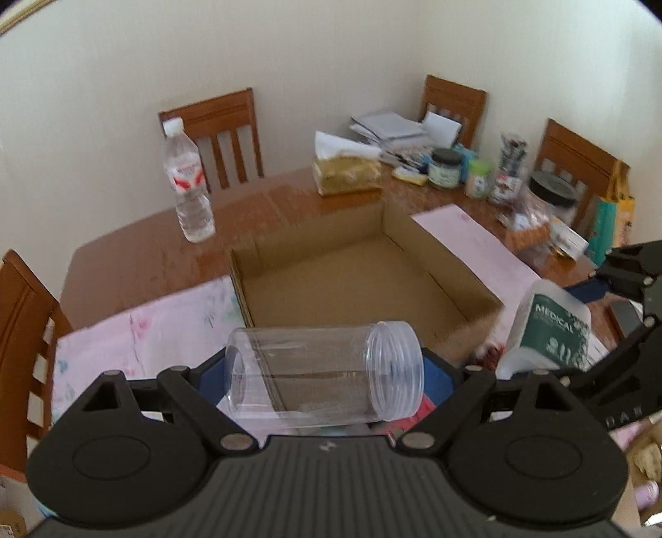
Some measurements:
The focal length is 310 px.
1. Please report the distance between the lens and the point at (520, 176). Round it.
About 51 centimeters from the camera.
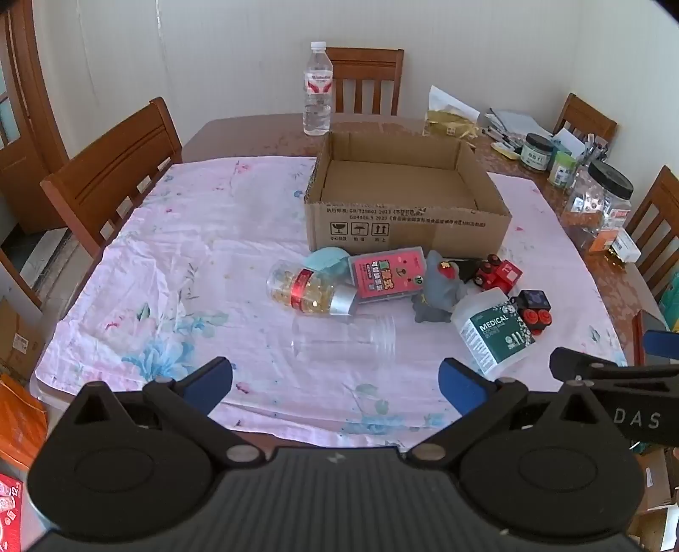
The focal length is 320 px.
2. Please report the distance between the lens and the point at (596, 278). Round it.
About 38 centimeters from the camera.
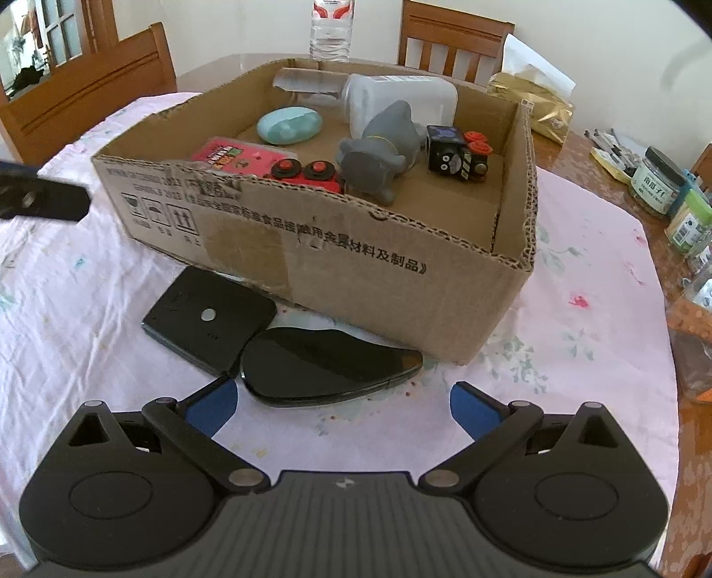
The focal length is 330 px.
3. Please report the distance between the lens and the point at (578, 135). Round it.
About 40 centimeters from the camera.
